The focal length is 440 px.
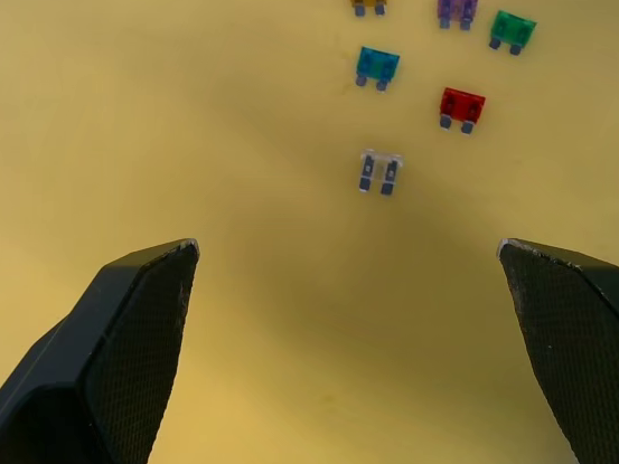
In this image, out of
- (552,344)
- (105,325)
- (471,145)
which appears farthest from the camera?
(471,145)

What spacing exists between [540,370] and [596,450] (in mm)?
19

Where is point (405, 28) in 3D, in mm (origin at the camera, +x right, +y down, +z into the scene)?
(49, -103, 216)

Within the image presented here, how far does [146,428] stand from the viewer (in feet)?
0.242

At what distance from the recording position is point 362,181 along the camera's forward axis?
20.5 centimetres

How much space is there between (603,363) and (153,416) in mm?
75

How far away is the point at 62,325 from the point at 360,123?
0.174 meters

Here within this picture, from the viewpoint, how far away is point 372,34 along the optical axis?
0.217 meters

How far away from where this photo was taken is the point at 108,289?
0.226 feet

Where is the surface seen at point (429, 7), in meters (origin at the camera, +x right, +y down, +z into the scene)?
(0.061, -0.114, 0.217)

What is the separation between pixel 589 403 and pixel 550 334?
1.5cm

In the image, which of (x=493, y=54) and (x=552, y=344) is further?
(x=493, y=54)

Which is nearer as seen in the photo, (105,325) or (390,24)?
(105,325)

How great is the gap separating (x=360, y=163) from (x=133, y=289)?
0.508 feet

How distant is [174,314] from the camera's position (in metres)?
0.087

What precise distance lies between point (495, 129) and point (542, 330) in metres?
0.143

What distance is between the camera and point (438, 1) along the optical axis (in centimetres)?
21.3

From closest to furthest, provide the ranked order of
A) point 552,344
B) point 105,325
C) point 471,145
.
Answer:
point 105,325
point 552,344
point 471,145

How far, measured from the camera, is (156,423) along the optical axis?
0.257ft

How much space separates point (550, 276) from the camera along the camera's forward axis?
83 millimetres

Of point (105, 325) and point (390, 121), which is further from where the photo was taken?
point (390, 121)

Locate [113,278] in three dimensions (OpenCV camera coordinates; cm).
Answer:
(-3.2, 0.8, 7.1)

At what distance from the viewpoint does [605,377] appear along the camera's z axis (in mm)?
68
